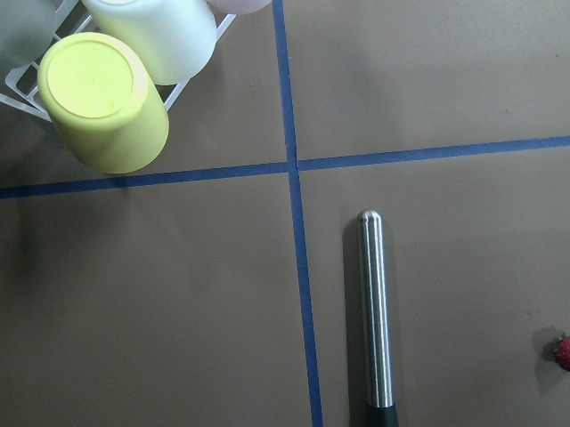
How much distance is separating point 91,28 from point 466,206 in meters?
0.381

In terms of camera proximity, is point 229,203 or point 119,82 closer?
point 119,82

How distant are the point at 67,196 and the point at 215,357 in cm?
19.9

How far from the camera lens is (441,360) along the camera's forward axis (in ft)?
1.253

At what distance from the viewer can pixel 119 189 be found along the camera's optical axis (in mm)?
378

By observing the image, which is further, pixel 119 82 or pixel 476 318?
pixel 476 318

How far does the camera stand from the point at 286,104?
382 millimetres

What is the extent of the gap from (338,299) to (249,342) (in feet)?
0.297

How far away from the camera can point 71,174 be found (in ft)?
1.236

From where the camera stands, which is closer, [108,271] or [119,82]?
[119,82]

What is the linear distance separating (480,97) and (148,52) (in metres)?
0.295

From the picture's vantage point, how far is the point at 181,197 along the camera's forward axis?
37.9 centimetres

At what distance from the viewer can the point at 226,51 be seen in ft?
1.250

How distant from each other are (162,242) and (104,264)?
2.21 inches

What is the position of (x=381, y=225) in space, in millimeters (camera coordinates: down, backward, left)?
(8, -367, -85)

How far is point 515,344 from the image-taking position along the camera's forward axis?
1.257ft

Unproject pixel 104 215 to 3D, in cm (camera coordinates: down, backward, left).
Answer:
(0.0, -37.7, 16.5)

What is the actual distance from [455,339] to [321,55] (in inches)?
11.43

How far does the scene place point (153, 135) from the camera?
275 millimetres

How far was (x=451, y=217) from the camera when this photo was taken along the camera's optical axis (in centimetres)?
38.3

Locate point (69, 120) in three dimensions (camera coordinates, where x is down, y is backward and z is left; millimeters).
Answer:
(-51, -221, 116)
